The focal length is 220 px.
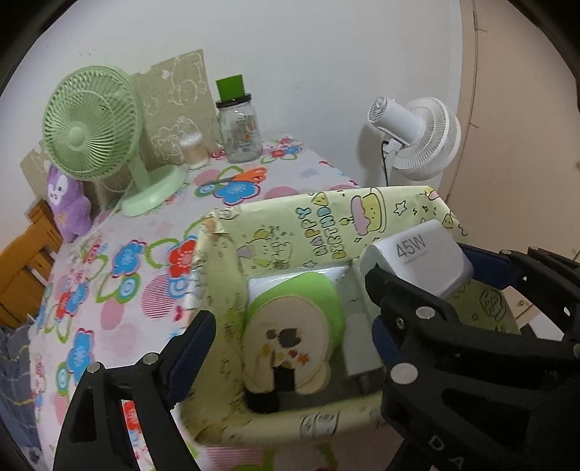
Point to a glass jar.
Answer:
(241, 130)

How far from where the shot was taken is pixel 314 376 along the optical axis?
12.8cm

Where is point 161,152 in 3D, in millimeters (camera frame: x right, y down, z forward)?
(-331, -255, 452)

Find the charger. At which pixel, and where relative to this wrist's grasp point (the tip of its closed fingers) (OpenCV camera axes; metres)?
(417, 259), offset (0.063, -0.032, -0.031)

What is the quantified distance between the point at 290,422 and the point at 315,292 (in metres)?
0.106

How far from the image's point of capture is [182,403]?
0.077 metres

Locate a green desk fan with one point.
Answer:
(94, 120)

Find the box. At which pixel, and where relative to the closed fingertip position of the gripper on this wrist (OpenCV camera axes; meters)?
(232,261), offset (-0.051, -0.028, 0.054)

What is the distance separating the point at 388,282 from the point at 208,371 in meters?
0.104

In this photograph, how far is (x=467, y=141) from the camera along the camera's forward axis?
0.710 m

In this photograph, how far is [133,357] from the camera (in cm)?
18.5

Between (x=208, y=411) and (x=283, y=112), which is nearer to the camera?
(x=208, y=411)

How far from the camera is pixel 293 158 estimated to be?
42.1 cm

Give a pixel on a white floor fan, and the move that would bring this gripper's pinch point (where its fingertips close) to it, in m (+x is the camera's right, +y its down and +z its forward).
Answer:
(417,138), offset (0.360, -0.366, 0.376)

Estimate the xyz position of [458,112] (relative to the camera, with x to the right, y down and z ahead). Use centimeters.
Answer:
(78.3, -66.4, 66.8)

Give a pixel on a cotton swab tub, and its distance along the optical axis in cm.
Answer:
[194,150], 42.3 cm

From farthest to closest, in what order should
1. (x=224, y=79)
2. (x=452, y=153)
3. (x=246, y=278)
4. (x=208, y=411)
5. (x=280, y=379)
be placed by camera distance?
(x=452, y=153) → (x=224, y=79) → (x=246, y=278) → (x=280, y=379) → (x=208, y=411)

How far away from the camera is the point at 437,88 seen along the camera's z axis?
598mm

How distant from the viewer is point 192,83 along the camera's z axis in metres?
0.370

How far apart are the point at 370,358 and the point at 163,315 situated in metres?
0.220

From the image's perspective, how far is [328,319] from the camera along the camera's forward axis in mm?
152

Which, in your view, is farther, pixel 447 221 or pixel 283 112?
pixel 283 112

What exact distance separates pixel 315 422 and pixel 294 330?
81 mm
